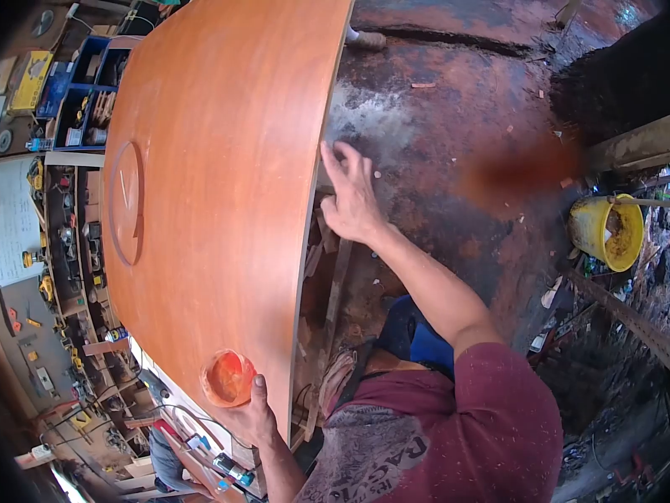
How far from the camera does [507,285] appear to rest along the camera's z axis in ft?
3.40

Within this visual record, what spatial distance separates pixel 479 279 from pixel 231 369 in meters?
1.15

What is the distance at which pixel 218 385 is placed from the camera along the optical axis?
332 millimetres

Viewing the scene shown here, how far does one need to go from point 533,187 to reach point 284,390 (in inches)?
50.13

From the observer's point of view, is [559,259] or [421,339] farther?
[559,259]

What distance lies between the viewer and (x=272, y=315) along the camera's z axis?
0.46 m

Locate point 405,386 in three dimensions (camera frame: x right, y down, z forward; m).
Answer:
(0.124, 0.244, 0.408)

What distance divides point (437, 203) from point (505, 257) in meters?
0.43

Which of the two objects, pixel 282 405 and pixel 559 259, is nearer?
pixel 282 405

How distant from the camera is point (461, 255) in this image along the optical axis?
45.27 inches

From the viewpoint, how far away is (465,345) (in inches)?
12.41

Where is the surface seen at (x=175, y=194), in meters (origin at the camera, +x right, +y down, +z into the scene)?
(-0.390, -0.136, 0.532)

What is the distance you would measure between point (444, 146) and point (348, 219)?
0.97 meters

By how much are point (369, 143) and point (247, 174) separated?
98.5cm

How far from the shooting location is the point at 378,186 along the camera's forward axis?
1271 mm

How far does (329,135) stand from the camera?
1318 mm

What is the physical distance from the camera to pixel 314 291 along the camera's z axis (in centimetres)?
154.2

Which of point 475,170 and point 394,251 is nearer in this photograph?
point 394,251

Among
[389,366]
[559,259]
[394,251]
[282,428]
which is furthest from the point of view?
[559,259]

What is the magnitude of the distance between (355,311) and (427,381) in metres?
1.03

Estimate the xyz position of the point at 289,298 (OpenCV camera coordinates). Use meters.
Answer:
(-0.078, 0.080, 0.432)

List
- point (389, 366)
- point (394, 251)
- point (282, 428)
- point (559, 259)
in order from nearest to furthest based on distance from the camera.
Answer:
point (394, 251), point (389, 366), point (282, 428), point (559, 259)

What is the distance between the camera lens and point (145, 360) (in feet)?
3.28
